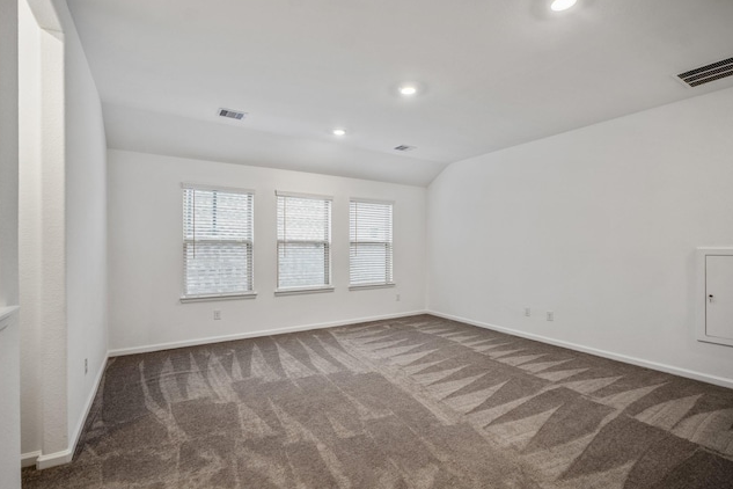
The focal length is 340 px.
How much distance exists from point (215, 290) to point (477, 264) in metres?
3.84

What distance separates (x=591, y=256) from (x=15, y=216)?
4.84 metres

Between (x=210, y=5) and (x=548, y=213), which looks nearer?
(x=210, y=5)

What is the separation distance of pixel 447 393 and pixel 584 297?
229 centimetres

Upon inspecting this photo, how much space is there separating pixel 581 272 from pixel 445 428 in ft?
9.23

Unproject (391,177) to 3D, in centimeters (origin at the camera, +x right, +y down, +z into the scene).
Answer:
(44, -114, 590)

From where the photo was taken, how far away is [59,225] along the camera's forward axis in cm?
201

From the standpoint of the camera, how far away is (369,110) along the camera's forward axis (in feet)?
12.0

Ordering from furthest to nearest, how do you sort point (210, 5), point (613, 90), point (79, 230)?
point (613, 90), point (79, 230), point (210, 5)

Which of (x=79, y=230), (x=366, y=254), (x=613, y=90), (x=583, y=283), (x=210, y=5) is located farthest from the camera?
(x=366, y=254)

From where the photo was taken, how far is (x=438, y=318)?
6.00m

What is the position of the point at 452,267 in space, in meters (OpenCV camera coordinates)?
(1.46, 0.39, 5.87)

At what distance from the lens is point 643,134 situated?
3.61m

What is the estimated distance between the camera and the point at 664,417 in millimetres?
2580

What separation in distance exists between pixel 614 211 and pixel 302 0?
12.4 feet

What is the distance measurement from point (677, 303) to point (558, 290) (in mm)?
1146

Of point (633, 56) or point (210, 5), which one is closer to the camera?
point (210, 5)

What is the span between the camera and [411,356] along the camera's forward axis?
157 inches

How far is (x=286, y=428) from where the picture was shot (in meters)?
2.44

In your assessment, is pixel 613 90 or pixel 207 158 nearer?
pixel 613 90

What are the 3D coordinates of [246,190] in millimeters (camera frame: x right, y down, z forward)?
(-1650, -737, 4709)

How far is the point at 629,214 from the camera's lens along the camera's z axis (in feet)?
12.3

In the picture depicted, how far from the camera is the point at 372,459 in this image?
209 centimetres
